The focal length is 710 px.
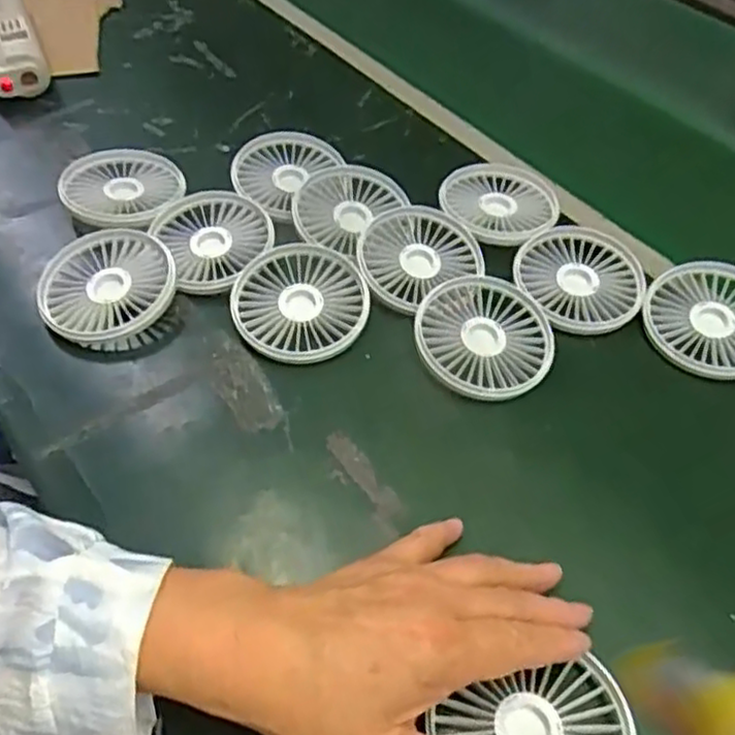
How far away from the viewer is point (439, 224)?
0.496 meters

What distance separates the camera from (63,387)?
41.9 centimetres

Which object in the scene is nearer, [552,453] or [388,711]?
[388,711]

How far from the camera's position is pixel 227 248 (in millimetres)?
490

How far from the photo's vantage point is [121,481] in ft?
1.272

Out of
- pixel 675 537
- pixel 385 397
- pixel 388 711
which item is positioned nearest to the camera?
pixel 388 711

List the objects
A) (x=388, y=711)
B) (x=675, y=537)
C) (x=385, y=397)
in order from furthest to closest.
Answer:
(x=385, y=397) → (x=675, y=537) → (x=388, y=711)

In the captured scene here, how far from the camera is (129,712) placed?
27.9 centimetres

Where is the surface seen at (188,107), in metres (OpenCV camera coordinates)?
(-0.150, -0.217, 0.589)

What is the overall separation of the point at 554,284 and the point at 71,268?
12.81 inches

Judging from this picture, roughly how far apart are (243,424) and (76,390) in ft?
0.337

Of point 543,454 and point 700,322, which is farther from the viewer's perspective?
point 700,322

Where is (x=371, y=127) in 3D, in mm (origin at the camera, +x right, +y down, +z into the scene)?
(3, -202, 594)

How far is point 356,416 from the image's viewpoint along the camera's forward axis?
0.413m

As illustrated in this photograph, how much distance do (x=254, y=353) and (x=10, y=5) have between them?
0.408m

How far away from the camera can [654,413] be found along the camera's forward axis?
0.415m

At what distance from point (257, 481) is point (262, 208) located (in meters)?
0.207

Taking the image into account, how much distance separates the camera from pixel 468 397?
42.1 centimetres

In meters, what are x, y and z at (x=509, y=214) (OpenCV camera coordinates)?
(0.105, -0.113, 0.519)

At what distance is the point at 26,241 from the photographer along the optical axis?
488 mm

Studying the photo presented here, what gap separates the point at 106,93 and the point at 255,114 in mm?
132

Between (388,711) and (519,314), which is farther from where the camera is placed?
(519,314)

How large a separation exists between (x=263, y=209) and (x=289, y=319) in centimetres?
9.8
